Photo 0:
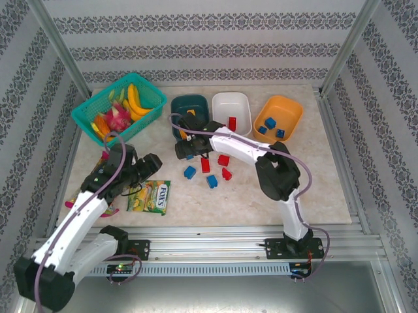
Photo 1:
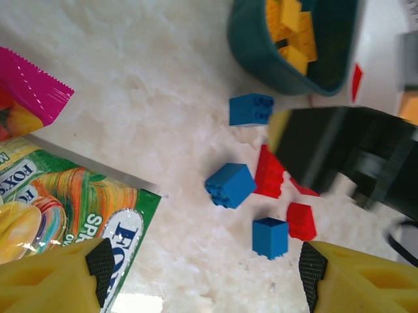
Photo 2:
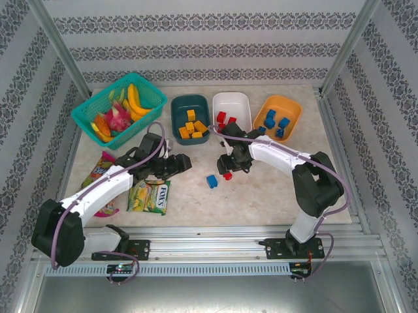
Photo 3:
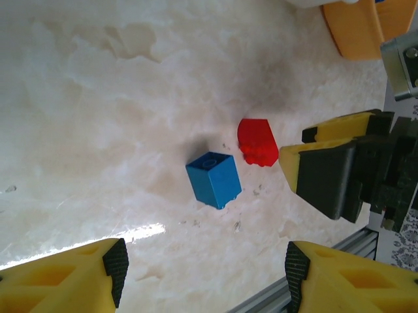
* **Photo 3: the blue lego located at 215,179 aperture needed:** 4.3cm
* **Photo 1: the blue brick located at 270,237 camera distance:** 30.1cm
